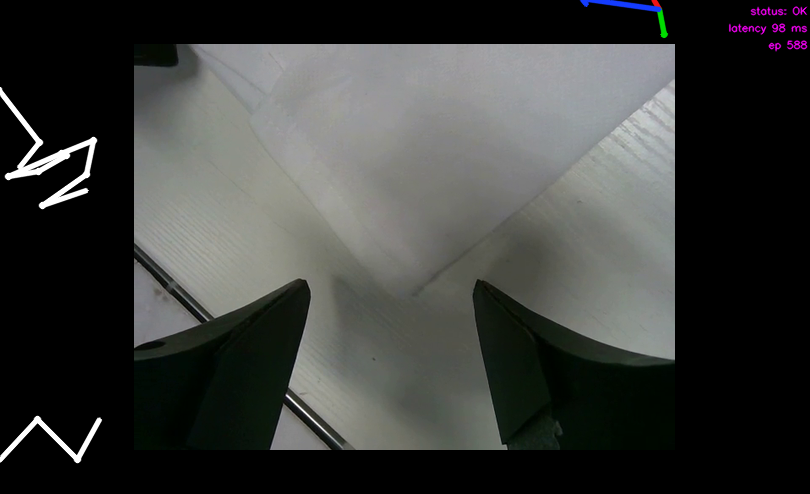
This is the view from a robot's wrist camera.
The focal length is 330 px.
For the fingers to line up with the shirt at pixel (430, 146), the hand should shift 1.7cm right.
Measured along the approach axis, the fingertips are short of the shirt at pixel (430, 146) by 4.0cm.
